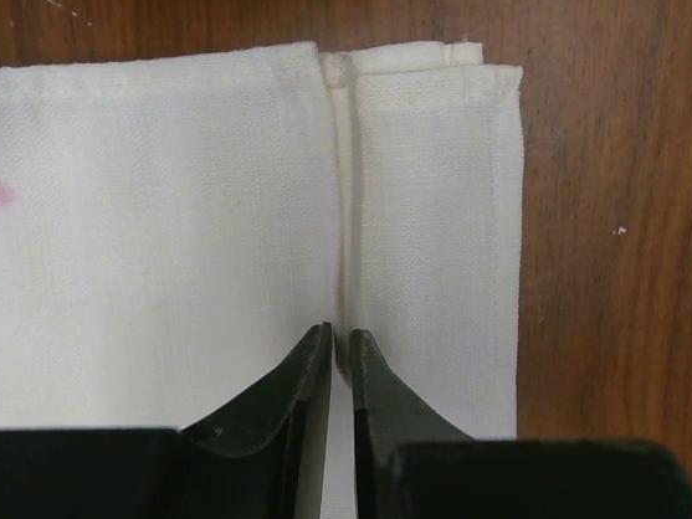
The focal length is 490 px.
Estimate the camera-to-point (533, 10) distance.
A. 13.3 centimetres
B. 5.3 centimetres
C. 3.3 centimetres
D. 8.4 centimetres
A
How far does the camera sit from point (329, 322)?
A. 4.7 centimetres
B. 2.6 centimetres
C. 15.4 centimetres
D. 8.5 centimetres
C
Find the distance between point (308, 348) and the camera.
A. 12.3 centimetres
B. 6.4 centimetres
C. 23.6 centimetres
A
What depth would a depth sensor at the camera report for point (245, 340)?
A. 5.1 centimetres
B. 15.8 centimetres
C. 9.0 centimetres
B
